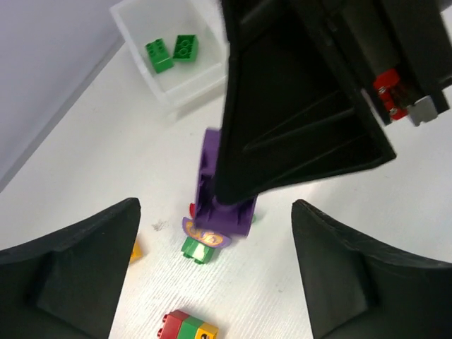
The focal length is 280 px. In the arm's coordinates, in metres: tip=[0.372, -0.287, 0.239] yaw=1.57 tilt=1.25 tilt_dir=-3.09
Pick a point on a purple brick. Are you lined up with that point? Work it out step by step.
Purple brick: pixel (227, 219)
Spot straight below the gripper: (216, 210)
Offset right in the image ≈ 0.005 m
Offset up in the image ≈ -0.006 m
Image right, in the arm's axes = (cos(yaw), sin(yaw)) = (cos(1.57), sin(1.57)) = (0.001, 1.000)
Image up, in the arm's axes = (-sin(yaw), cos(yaw)) = (-1.000, 0.001)
Move = offset right × image right + offset up × image up = 0.005 × (0.001, 1.000) + (-0.006) × (-1.000, 0.001) = (0.006, 0.005) m
Target = tip + move = (0.372, -0.287) + (0.006, 0.005) = (0.378, -0.282) m
Distance to move = √(0.006² + 0.005²) = 0.008 m
Lined up (within 0.02 m)? 0.008 < 0.02, so yes
